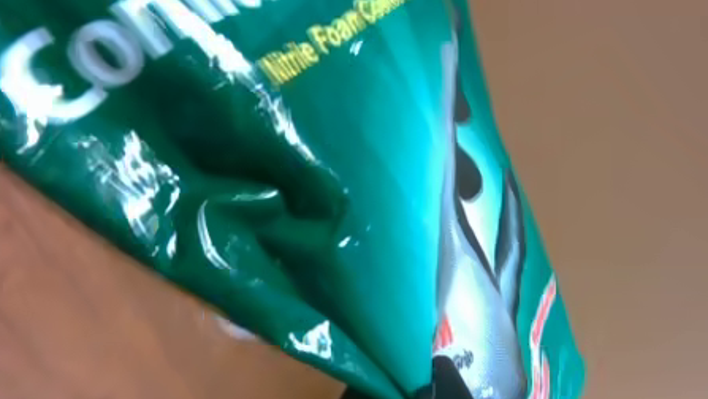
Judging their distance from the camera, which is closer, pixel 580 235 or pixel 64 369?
pixel 64 369

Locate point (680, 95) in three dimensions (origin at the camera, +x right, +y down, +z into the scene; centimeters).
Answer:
(29.0, -9.3, 42.7)

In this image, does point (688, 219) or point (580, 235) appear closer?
point (688, 219)

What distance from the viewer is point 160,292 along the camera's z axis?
22.54 inches

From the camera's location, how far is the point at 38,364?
0.459 meters

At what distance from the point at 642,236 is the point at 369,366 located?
1.782 ft

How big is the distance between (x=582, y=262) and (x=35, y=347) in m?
0.544

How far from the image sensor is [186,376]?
600 mm

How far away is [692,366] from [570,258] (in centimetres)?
21.0

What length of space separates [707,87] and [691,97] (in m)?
0.014

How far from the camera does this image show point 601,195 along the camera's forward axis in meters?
0.519

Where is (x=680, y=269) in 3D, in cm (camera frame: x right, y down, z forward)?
(35.4, 7.7, 52.1)

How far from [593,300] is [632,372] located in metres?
0.134

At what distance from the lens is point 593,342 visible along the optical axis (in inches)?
24.98

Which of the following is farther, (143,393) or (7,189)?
(143,393)

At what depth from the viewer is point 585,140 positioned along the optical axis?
0.493m

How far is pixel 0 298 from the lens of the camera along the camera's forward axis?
434 millimetres

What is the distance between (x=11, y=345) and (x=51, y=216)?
10.8 cm

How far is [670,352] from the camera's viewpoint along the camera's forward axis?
58.8 centimetres

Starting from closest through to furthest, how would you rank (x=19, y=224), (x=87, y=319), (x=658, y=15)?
(x=658, y=15) < (x=19, y=224) < (x=87, y=319)

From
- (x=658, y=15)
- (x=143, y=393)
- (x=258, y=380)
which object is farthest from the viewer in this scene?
(x=258, y=380)

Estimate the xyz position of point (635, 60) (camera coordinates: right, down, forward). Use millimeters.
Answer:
(250, -123, 430)

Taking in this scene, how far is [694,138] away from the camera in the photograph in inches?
17.35
